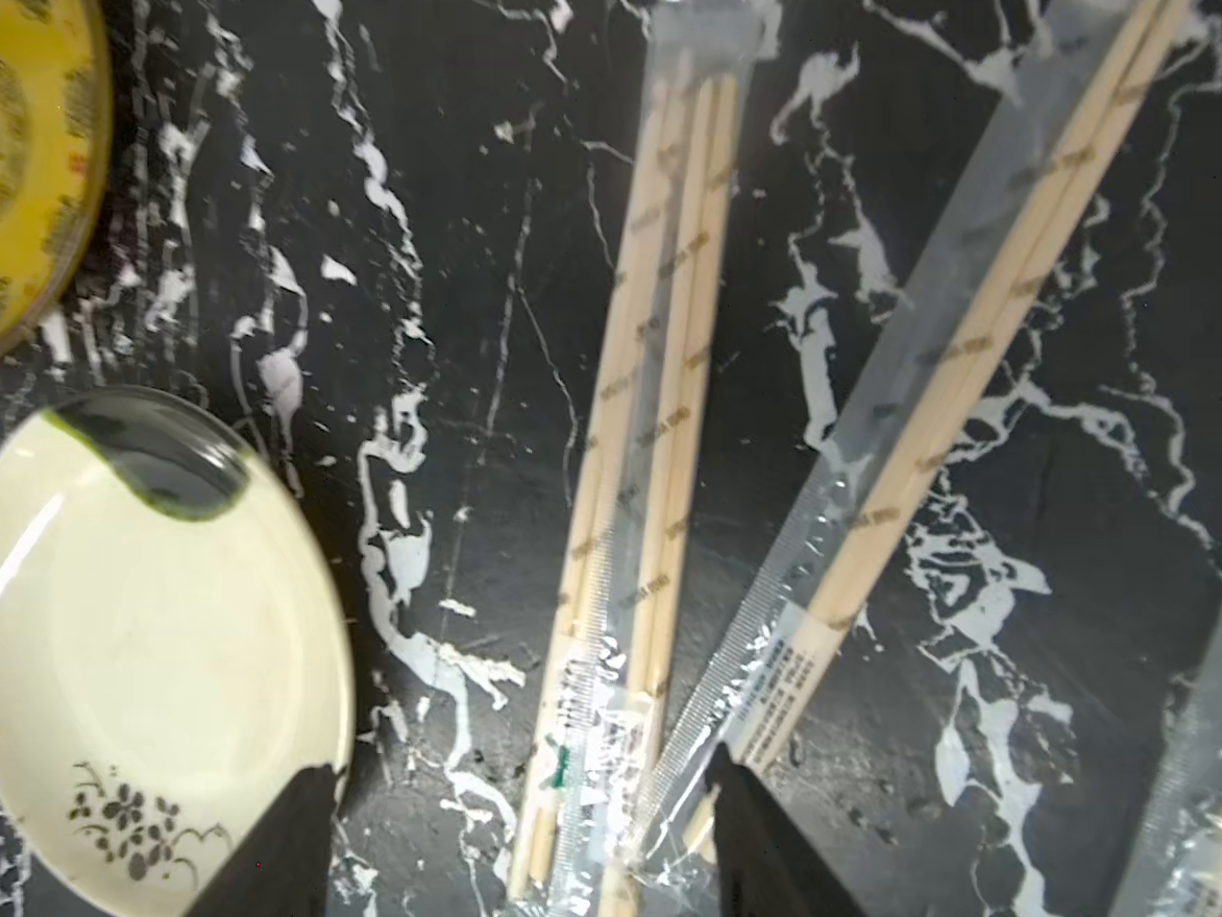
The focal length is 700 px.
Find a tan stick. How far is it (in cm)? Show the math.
Location: (656, 157)
Opposite edges: (522, 893), (671, 79)
Span in pixels = √((671 - 522)² + (893 - 79)²) = 828 px
Real span ≈ 19.4 cm
Distance from the camera = focal length · real span / span in pixels = 700 · 19.4 / 828 = 16.4 cm
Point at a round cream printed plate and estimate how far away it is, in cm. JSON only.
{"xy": [149, 626], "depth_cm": 21.7}
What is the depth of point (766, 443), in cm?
16.3
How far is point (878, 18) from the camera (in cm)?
15.2
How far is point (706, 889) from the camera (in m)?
0.170
